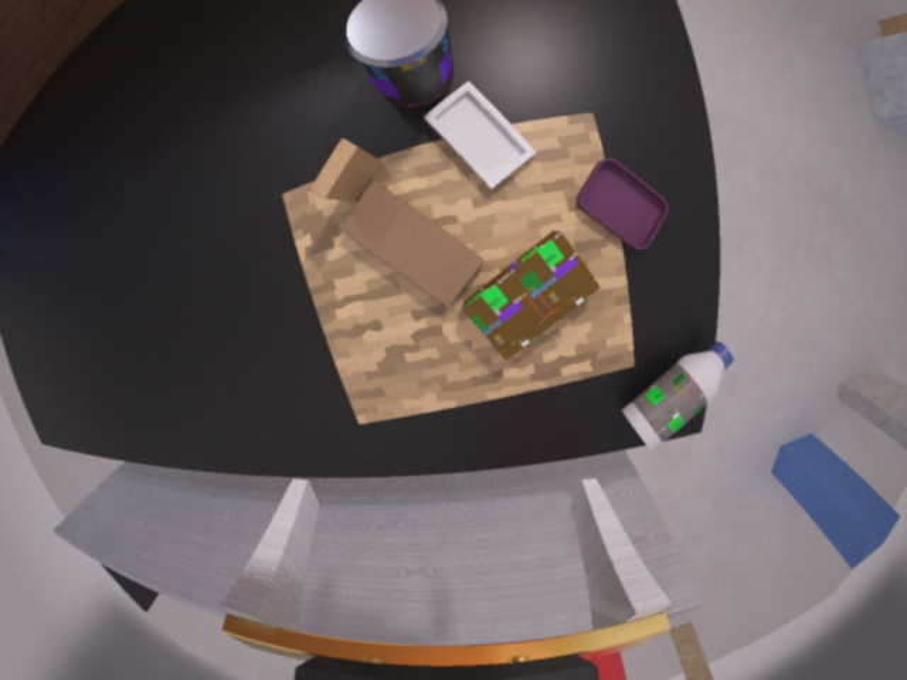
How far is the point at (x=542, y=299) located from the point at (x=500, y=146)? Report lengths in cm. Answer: 14.6 centimetres
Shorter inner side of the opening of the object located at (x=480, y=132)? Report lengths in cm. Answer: 4.1 centimetres
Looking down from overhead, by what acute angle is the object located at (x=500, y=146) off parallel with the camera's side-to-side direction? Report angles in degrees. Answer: 49 degrees
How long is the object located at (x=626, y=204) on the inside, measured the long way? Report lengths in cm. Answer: 8.2 centimetres
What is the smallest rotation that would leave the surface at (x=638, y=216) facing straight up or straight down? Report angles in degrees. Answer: 0 degrees
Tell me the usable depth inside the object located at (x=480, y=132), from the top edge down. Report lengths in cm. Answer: 0.9 centimetres
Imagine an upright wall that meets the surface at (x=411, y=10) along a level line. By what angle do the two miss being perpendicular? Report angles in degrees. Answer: 0 degrees
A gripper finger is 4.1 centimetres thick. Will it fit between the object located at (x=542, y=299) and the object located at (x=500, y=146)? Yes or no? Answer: yes
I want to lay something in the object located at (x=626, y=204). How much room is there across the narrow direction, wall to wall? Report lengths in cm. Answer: 5.6 centimetres
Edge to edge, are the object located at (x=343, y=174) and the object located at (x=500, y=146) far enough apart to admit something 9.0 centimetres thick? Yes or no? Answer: no
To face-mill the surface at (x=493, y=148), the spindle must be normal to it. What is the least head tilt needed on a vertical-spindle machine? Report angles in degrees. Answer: 0 degrees
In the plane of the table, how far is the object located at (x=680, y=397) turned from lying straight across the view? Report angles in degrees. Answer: 44 degrees
